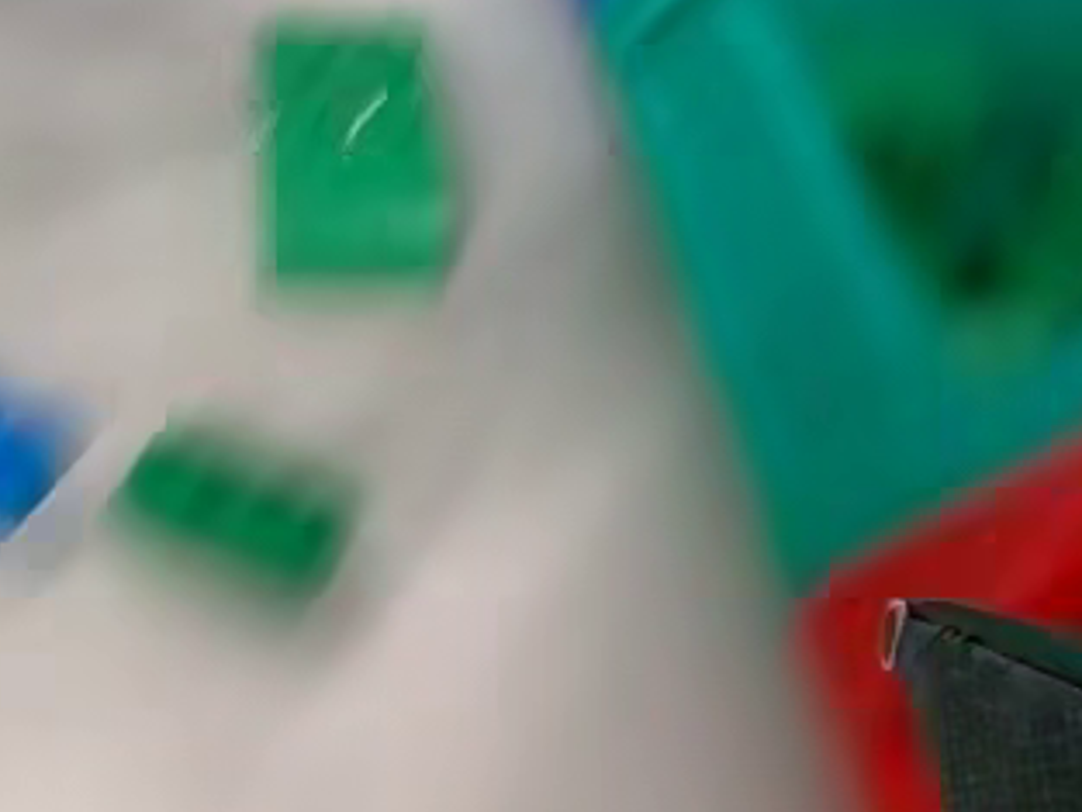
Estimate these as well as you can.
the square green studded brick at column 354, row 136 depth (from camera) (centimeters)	23.8
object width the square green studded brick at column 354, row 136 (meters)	0.032
